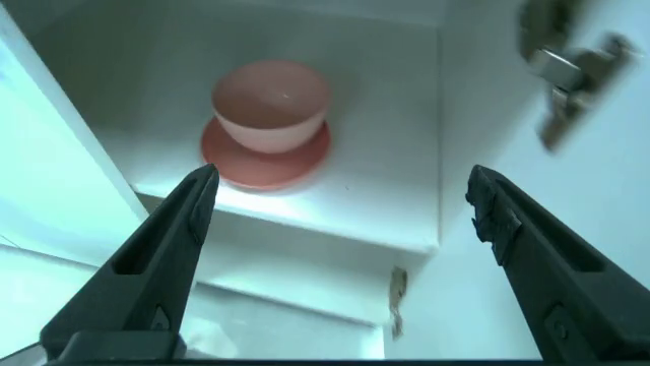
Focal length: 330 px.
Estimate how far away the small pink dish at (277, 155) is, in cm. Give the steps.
Real span: about 15.4 cm
Opposite edges: (203, 152), (324, 157)
Apparent span = sqrt((324 - 203)^2 + (157 - 152)^2) = 121 px
Depth = focal length * real span / apparent span = 330 * 15.4 / 121 = 42.0 cm
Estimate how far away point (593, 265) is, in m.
0.077
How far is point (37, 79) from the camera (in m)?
0.262
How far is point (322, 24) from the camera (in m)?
0.606
